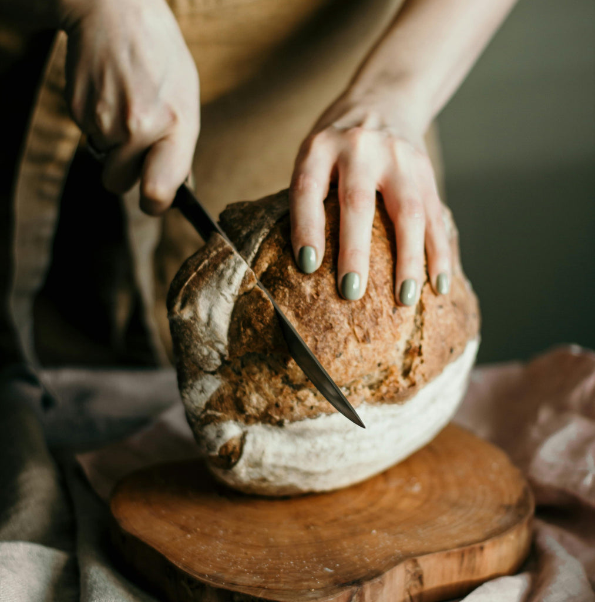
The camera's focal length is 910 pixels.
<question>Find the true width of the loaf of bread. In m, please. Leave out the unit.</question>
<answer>0.202</answer>
